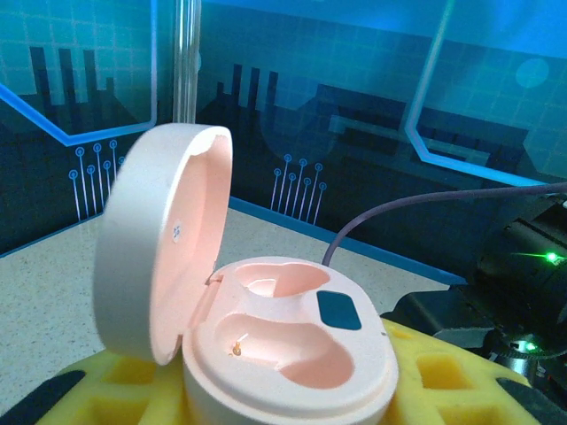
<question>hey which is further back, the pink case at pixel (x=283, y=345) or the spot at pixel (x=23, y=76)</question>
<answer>spot at pixel (x=23, y=76)</answer>
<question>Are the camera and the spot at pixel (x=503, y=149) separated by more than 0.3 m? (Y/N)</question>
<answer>Y</answer>
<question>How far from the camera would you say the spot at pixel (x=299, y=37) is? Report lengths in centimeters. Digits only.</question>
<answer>66.3</answer>
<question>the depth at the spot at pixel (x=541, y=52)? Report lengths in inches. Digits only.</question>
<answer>20.7</answer>
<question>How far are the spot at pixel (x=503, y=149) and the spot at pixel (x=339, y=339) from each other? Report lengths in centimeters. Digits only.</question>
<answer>65.9</answer>
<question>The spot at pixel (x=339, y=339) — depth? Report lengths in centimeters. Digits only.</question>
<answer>6.1</answer>
